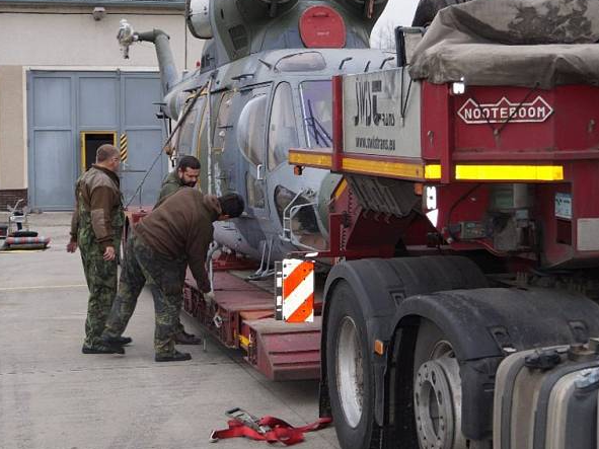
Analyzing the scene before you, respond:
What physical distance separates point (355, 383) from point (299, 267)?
135 cm

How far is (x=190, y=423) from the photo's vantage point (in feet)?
25.8

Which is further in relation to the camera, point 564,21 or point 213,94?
point 213,94

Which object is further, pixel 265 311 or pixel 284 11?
pixel 284 11

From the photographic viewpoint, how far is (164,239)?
9637 millimetres

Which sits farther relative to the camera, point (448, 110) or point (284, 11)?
point (284, 11)

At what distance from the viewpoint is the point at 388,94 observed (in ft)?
19.8

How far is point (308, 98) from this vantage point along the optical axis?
1020 cm

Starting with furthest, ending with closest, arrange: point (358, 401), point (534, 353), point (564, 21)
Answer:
point (358, 401) > point (564, 21) > point (534, 353)

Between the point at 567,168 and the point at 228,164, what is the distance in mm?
6651

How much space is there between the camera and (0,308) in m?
13.6

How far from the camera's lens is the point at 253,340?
854cm

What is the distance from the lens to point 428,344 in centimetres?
563

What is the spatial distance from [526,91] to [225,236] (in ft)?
24.1

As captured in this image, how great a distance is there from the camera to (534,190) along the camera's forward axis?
17.8 ft

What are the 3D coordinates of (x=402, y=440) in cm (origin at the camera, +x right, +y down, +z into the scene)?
(58, 120, 634)

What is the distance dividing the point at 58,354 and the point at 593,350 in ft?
22.9

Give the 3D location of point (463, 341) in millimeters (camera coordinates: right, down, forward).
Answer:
(727, 516, 5017)

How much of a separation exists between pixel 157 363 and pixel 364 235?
10.2ft

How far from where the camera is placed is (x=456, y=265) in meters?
6.33

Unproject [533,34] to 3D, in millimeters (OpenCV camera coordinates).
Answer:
(1147, -929, 5534)

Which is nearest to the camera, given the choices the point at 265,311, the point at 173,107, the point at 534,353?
the point at 534,353

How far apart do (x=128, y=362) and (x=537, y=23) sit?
18.8 feet
